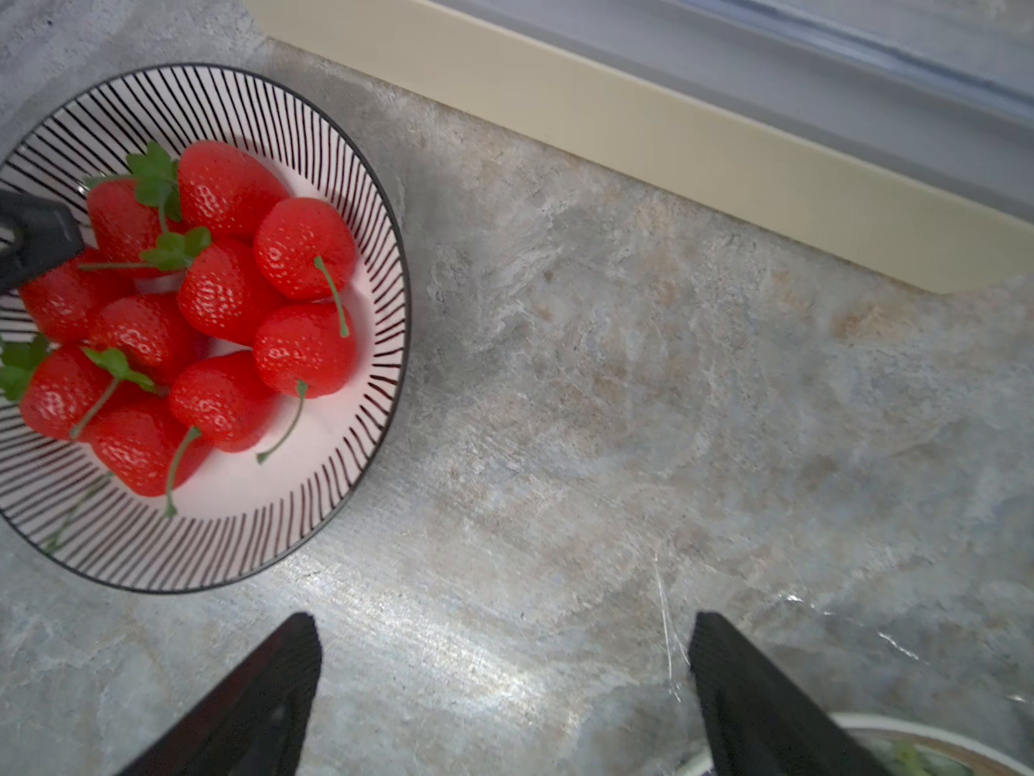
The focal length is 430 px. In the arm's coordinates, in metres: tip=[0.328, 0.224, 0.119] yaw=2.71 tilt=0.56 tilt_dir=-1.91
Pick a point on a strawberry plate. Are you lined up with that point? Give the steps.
Strawberry plate: at (253, 507)
Spot straight below the gripper: (530, 528)
Error right in the image ≈ -0.128 m
Error up in the image ≈ 0.009 m
Image right, in the arm's axes = (cos(yaw), sin(yaw)) = (cos(2.71), sin(2.71)) = (-0.908, 0.418)
Image up, in the arm's axes = (-sin(yaw), cos(yaw)) = (-0.418, -0.908)
Move = error right × image right + error up × image up = -0.128 × (-0.908, 0.418) + 0.009 × (-0.418, -0.908) = (0.112, -0.062) m
Target = tip + move = (0.328, 0.224) + (0.112, -0.062) = (0.440, 0.162) m
Distance to move = √(0.112² + (-0.062)²) = 0.128 m
Lined up (within 0.02 m)? 0.128 ≥ 0.02, so no
